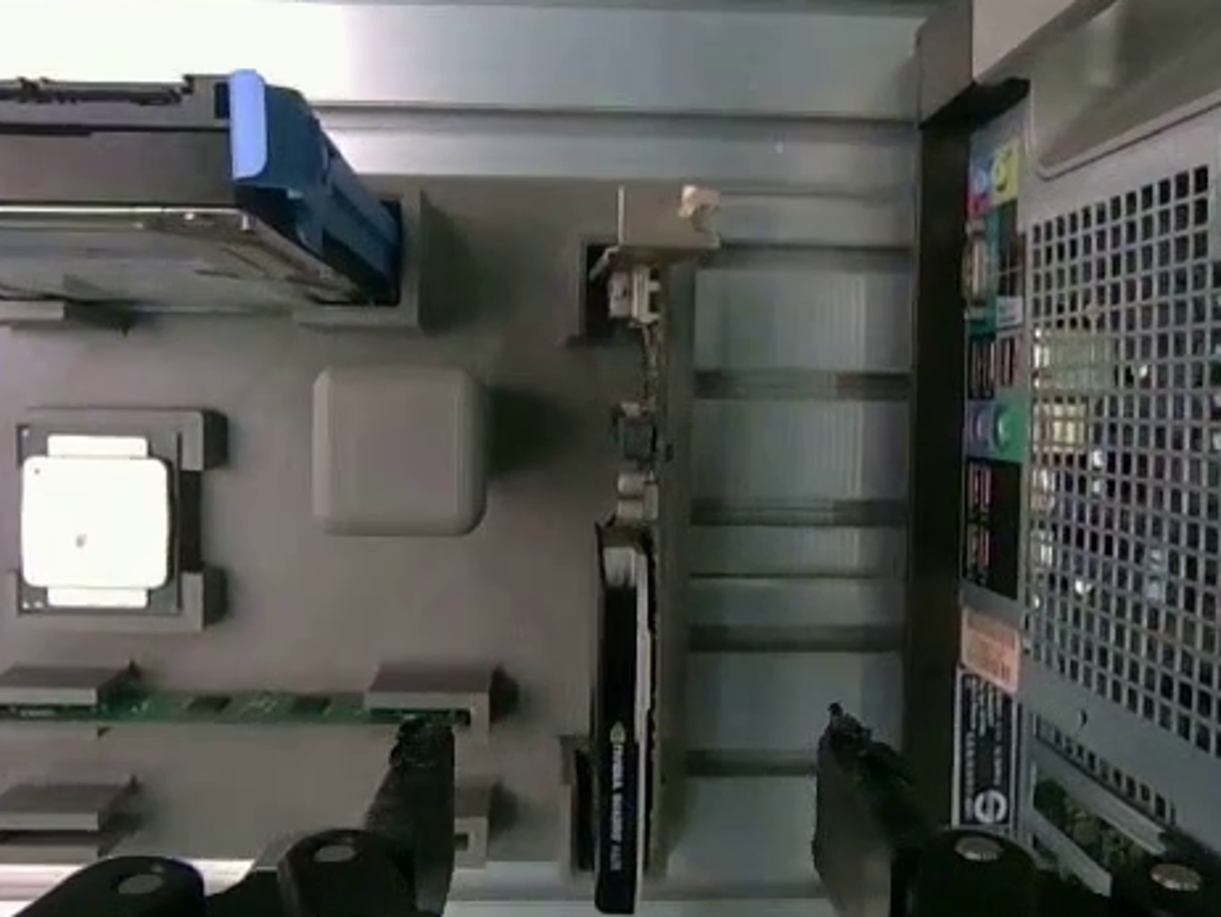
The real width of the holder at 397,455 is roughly 29 millimetres.
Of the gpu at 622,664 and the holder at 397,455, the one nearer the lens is the holder.
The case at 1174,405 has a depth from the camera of 204 millimetres.
